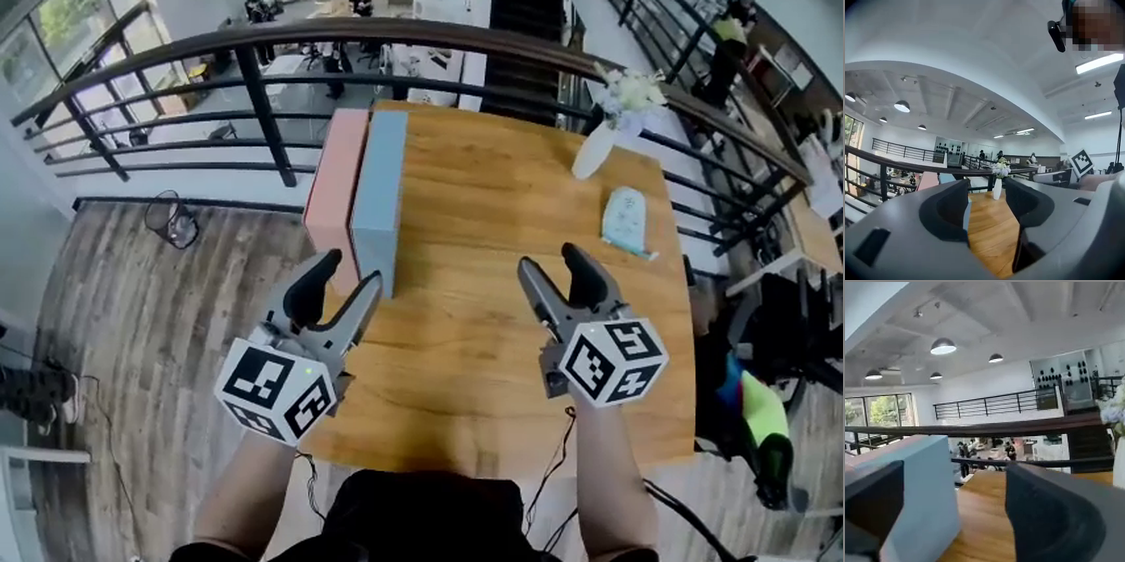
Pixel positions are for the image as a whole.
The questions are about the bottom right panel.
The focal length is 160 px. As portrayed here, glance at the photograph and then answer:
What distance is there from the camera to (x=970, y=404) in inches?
302.50

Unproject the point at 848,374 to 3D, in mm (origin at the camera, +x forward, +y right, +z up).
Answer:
(4198, -4566, 1398)

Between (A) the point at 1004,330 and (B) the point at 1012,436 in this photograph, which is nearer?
(B) the point at 1012,436

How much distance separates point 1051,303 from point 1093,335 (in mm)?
2194

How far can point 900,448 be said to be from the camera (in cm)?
36.9

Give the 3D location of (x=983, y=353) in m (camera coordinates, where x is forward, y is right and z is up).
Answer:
(6.613, -0.011, 2.922)

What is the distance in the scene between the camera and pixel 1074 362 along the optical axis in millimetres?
6748

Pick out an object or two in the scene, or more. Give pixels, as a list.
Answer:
- blue panel (924, 511)

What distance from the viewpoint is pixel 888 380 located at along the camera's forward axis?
559.9 centimetres

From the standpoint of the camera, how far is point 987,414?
741.3 centimetres

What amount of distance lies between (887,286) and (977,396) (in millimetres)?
6547

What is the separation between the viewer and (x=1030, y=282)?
3.131 metres

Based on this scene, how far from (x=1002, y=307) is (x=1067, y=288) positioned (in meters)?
1.911

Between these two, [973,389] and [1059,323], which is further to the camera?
[973,389]

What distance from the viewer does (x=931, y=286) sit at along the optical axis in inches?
38.57

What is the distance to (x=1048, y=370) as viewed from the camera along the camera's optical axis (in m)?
7.193

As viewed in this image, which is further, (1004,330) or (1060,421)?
(1004,330)

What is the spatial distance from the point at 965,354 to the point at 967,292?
3.819 metres
